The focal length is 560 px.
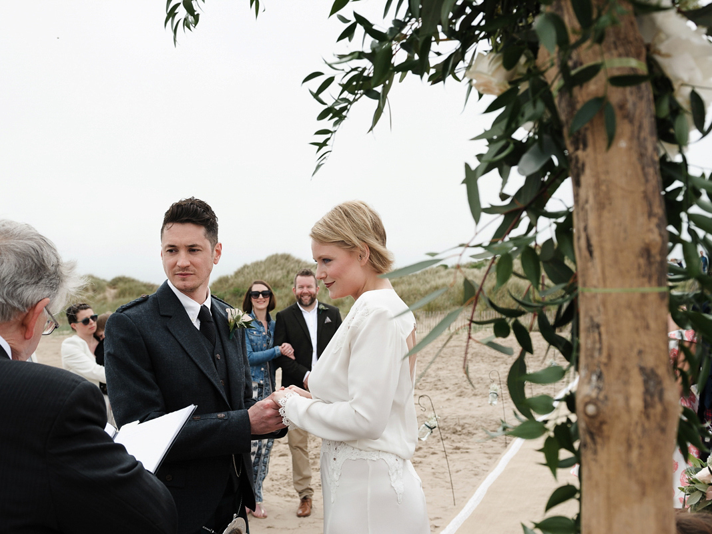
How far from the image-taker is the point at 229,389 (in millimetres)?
2597

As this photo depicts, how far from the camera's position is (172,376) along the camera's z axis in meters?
2.38

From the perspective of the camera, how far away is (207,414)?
7.63ft

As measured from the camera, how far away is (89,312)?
5.92m

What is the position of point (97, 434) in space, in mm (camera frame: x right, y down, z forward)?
(-675, 437, 1457)

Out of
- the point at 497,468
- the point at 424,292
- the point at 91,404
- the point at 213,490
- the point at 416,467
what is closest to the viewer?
the point at 91,404

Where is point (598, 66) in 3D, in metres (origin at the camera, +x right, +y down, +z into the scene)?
(0.28, -0.23, 0.64)

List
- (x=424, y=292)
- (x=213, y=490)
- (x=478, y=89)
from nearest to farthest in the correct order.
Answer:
(x=478, y=89), (x=213, y=490), (x=424, y=292)

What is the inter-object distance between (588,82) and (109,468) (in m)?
1.41

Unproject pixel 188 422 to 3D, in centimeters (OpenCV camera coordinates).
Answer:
(-67, 63, 224)

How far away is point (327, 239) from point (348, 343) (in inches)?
19.7

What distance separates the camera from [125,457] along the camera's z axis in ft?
4.96

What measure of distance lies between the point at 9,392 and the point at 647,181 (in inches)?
56.7

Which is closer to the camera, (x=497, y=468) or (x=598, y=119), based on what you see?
(x=598, y=119)

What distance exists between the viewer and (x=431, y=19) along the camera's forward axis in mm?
845

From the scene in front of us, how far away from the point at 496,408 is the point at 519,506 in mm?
5243

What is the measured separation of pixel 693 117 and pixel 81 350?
6.15 m

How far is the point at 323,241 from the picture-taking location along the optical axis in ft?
8.18

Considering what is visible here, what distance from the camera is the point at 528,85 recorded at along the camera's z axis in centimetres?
82

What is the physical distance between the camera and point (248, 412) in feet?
7.88

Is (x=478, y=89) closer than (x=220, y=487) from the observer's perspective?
Yes

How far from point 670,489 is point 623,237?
0.30 meters

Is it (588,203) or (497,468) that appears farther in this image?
(497,468)
